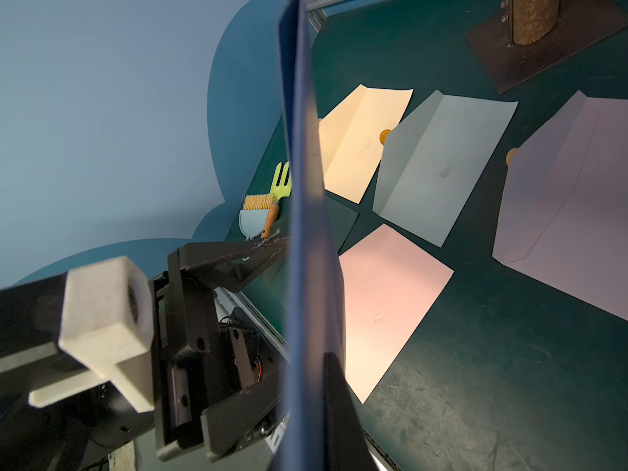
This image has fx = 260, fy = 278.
measured depth of the surface at (205, 41): 58.3 centimetres.
the surface at (199, 87) camera distance: 60.6 centimetres.
the surface at (236, 101) to the surface at (252, 226) straight line: 30.2 centimetres.
front-most of the surface at (298, 338), the surface at (172, 99): The surface at (298, 338).
the surface at (236, 101) range from camera: 66.4 centimetres.
the surface at (261, 214) distance from lens: 64.2 centimetres.
